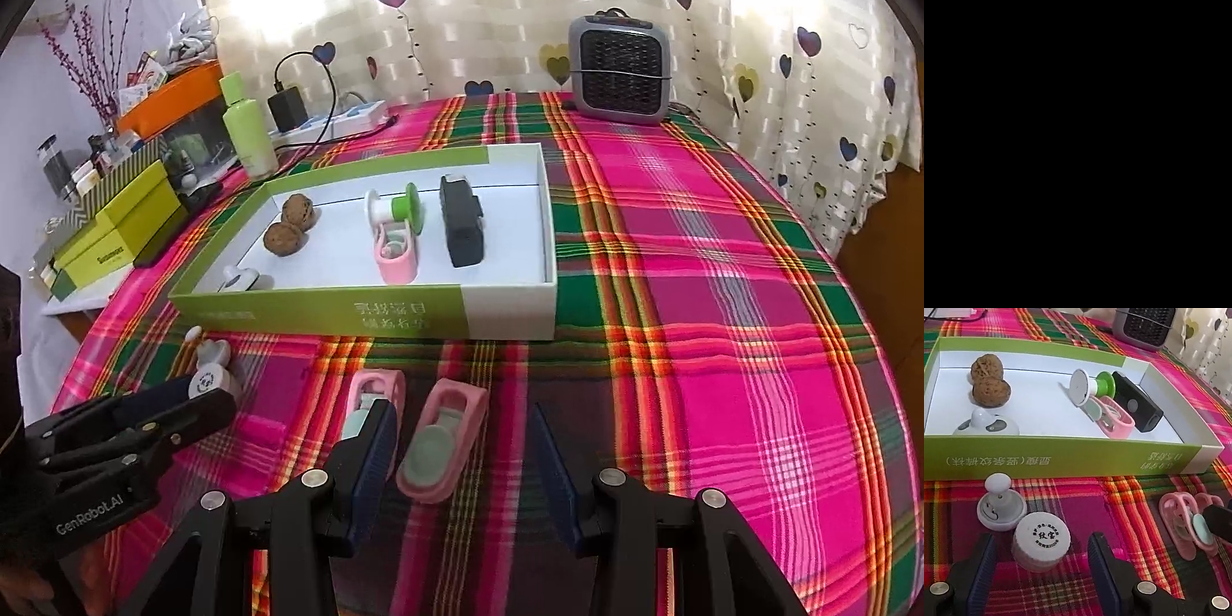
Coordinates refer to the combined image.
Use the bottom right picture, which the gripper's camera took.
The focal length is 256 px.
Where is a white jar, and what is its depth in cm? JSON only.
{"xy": [1041, 546], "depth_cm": 11.3}
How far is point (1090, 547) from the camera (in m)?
0.11
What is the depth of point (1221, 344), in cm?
65.8
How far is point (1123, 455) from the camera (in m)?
0.16
